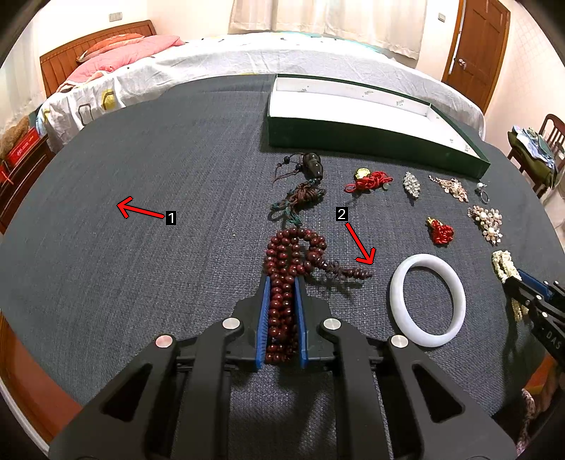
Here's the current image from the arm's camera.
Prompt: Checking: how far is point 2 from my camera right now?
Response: About 14.2 centimetres

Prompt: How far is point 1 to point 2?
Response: About 22.2 centimetres

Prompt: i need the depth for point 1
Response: About 16.4 centimetres

